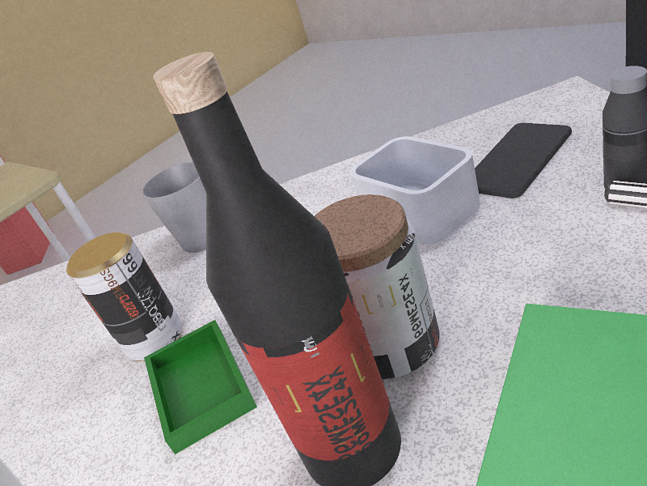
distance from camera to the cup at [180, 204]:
674 millimeters
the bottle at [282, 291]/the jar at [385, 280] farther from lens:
the jar
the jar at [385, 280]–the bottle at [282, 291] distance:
129 millimeters
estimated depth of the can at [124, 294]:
533 millimeters
